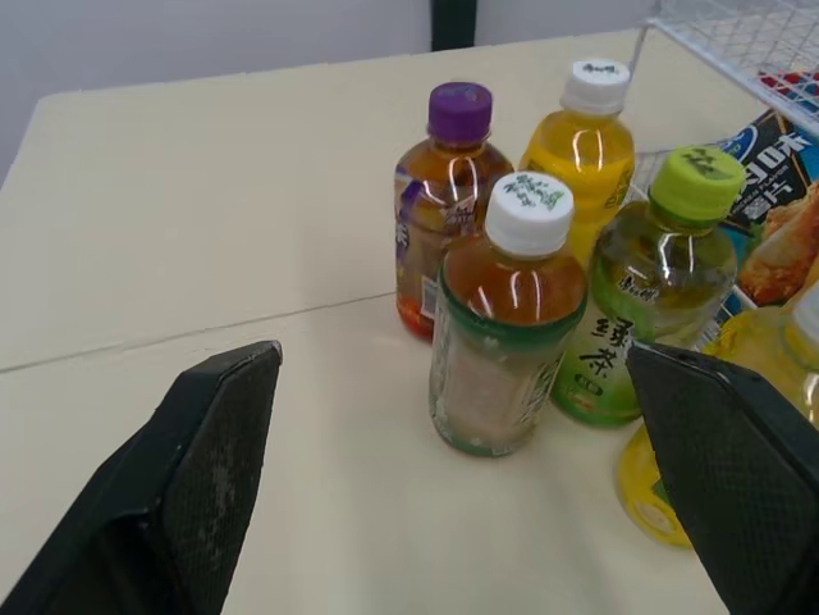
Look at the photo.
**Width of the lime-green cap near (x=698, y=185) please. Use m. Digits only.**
0.028

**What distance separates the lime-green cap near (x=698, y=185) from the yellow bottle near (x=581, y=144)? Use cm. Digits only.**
7.8

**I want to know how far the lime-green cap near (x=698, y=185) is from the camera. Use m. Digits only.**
0.182

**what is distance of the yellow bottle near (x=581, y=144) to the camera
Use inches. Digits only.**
9.8

